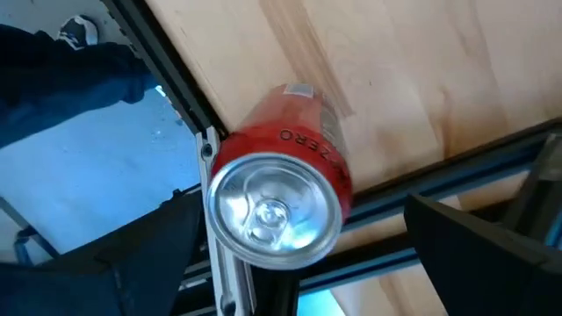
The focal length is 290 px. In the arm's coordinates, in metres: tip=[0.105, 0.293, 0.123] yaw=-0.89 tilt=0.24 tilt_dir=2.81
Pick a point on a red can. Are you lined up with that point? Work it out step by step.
Red can: pixel (280, 186)
Spot straight below the gripper: (309, 202)
Offset right in the picture ≈ -0.012 m
Offset up in the picture ≈ 0.006 m
Picture right, in the arm's axes = (cos(yaw), sin(yaw)) = (cos(-0.89), sin(-0.89)) = (0.629, -0.777)
Picture up, in the arm's axes = (-sin(yaw), cos(yaw)) = (0.777, 0.629)
Move = offset right · picture right + offset up · picture up = -0.012 · (0.629, -0.777) + 0.006 · (0.777, 0.629) = (-0.003, 0.013) m
Goal = tip + move = (0.105, 0.293) + (-0.003, 0.013) = (0.102, 0.306) m
Distance to move = √((-0.003)² + 0.013²) = 0.013 m
Lined up (within 0.02 m)? 0.013 < 0.02, so yes
